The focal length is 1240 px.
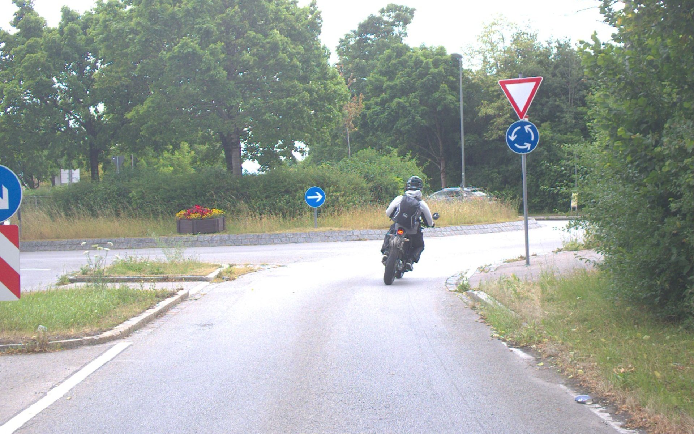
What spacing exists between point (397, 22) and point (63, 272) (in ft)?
185

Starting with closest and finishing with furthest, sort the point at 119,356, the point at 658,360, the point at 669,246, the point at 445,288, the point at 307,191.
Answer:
the point at 658,360, the point at 119,356, the point at 669,246, the point at 445,288, the point at 307,191

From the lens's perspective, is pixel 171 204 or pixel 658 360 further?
pixel 171 204

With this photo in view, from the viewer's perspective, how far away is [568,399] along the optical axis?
9260 millimetres

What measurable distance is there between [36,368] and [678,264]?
641 centimetres

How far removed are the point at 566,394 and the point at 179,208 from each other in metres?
29.5

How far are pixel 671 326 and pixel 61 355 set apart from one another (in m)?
6.24

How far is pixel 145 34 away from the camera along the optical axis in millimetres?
36697

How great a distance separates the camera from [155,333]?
13534 millimetres

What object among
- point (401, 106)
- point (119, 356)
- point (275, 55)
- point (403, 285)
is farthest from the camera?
point (401, 106)

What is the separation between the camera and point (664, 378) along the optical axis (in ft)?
32.1

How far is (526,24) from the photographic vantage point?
218ft

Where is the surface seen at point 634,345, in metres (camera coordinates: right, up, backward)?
(2.77, -1.27, -11.84)

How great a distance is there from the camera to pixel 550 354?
38.0 ft

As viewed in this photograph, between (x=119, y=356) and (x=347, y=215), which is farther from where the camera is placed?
(x=347, y=215)

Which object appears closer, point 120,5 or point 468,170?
point 120,5

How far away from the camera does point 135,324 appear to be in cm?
1356

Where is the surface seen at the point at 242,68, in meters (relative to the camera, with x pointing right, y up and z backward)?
(-3.18, 4.47, -38.61)

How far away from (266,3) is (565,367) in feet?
89.1

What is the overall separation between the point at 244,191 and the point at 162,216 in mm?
2753

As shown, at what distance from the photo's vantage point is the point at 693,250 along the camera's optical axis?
12700mm

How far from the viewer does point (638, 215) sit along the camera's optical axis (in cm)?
1310

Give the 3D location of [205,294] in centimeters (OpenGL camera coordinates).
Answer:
(-213, -125, -1903)
